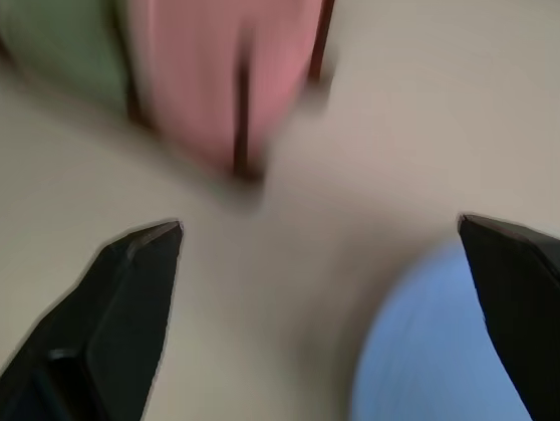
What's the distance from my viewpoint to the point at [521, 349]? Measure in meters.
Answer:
0.075 m
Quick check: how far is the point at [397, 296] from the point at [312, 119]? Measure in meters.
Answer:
0.137 m
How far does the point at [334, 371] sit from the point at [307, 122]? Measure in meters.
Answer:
0.163 m
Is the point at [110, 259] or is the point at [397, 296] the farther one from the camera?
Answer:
the point at [397, 296]
